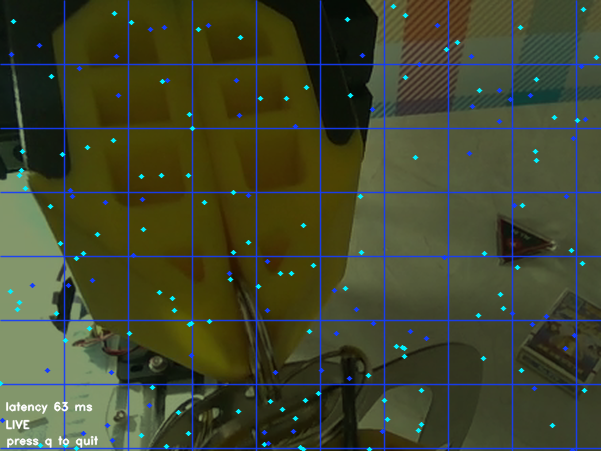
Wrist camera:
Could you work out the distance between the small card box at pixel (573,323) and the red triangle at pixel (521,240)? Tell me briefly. About 0.115 m.
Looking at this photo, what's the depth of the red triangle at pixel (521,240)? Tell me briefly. 0.531 m from the camera.
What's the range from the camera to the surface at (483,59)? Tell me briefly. Around 0.741 m.
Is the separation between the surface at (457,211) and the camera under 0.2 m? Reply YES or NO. NO
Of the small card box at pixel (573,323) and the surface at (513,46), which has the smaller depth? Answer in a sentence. The small card box at pixel (573,323) is nearer.
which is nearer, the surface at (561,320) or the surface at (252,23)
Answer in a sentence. The surface at (252,23) is nearer the lens.
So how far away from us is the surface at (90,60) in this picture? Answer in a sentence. I'd say 0.087 m.
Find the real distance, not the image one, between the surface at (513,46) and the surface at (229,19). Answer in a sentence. I get 0.743 m.
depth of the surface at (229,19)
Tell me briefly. Approximately 0.094 m.
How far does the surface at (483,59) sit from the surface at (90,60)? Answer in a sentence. It comes to 0.744 m.
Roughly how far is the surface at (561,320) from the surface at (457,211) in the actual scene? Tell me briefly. Close to 0.174 m.
